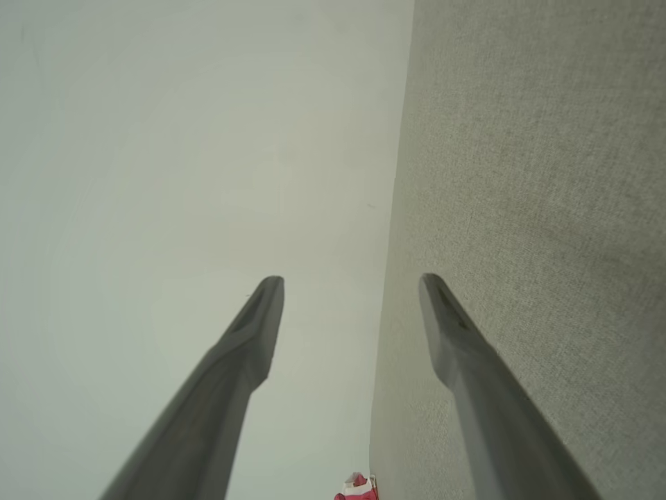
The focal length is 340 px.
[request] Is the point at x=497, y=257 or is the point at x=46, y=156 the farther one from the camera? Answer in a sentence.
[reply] Comparing the point at x=46, y=156 and the point at x=497, y=257, the more distant object is the point at x=46, y=156.
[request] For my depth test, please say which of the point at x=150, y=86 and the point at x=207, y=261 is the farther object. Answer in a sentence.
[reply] Between the point at x=207, y=261 and the point at x=150, y=86, the one that lies farther from the camera is the point at x=207, y=261.
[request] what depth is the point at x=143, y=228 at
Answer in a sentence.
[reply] As far as I can tell, the point at x=143, y=228 is 25.1 inches from the camera.
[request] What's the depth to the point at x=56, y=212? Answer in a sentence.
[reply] Looking through the camera, the point at x=56, y=212 is about 24.2 inches away.
